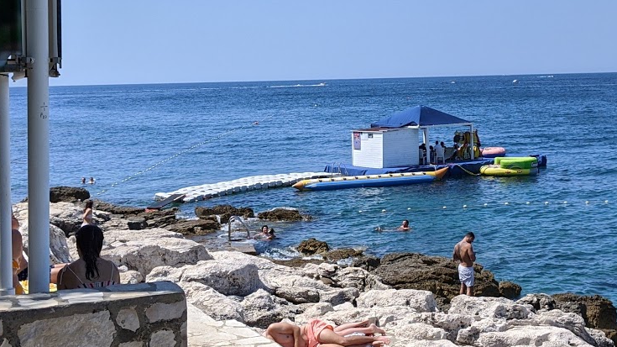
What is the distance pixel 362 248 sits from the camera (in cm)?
2144

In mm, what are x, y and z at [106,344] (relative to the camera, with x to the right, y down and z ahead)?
(-1040, 874, 4892)

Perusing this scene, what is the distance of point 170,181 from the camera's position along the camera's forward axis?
37685mm

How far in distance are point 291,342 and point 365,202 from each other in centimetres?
2007

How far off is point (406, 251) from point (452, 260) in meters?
2.74

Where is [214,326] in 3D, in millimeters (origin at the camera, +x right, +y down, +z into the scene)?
(-752, 1227, 7583)

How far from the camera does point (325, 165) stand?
40933 mm

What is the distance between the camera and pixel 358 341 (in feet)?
28.0

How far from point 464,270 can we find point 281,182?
18132mm

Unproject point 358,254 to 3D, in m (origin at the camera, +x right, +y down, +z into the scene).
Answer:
(1.11, 1.76, 20.10)

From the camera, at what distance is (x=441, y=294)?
52.0ft

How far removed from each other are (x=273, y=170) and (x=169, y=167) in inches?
222

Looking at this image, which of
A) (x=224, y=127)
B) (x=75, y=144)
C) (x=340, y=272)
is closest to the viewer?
(x=340, y=272)

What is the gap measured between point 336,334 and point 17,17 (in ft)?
14.4

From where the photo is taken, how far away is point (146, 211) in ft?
90.2

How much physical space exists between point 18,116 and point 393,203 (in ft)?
65.4

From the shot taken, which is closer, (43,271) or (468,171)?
(43,271)

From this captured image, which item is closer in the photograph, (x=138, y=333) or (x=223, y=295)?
(x=138, y=333)

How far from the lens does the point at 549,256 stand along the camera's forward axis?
791 inches

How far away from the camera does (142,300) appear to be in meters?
4.95

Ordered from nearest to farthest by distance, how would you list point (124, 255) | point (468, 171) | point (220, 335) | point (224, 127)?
point (220, 335)
point (124, 255)
point (468, 171)
point (224, 127)

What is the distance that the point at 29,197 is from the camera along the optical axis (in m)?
5.67

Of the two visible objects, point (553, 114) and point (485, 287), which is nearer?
point (485, 287)
